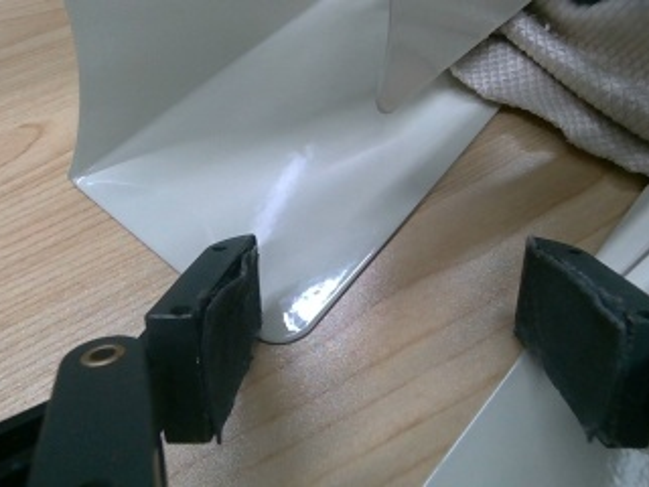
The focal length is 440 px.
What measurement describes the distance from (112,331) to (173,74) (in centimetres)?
8.0

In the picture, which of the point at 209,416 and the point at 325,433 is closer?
the point at 209,416

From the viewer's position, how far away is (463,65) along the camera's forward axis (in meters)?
0.143

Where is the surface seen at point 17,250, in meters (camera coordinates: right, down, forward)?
(-0.083, 0.002, 0.122)

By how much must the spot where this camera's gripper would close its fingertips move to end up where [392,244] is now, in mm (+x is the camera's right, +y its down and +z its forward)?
(2, -6, 4)

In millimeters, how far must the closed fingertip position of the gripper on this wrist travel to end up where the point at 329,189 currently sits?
30

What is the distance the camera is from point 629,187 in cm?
12.1

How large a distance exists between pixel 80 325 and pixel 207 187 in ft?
0.159

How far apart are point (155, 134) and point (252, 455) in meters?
0.099

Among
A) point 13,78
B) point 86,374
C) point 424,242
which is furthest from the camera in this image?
point 13,78

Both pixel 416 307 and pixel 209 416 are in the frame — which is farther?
pixel 416 307

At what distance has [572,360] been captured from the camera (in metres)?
0.073

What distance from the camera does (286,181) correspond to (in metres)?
0.128

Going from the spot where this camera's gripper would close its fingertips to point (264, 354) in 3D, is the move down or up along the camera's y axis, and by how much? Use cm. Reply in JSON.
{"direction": "down", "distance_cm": 1.9}

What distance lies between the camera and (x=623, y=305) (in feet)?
0.211

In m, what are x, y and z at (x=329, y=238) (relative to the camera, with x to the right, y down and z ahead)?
(0.002, -0.001, 0.118)

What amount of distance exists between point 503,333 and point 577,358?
0.098 feet

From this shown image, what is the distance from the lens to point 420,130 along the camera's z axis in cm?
13.6

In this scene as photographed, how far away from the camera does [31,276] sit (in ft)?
0.384

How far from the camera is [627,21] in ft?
0.392

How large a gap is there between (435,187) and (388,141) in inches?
0.85

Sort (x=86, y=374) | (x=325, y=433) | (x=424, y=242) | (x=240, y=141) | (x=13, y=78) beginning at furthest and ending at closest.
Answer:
1. (x=13, y=78)
2. (x=240, y=141)
3. (x=424, y=242)
4. (x=325, y=433)
5. (x=86, y=374)

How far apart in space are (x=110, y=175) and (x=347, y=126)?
7.3 cm

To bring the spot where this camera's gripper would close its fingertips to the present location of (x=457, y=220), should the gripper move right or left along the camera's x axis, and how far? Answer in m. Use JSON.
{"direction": "right", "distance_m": 0.020}

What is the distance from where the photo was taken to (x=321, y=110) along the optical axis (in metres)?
0.142

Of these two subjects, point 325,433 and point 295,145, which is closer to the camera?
point 325,433

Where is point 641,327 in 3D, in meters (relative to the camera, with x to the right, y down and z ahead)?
(0.046, 0.012, 0.061)
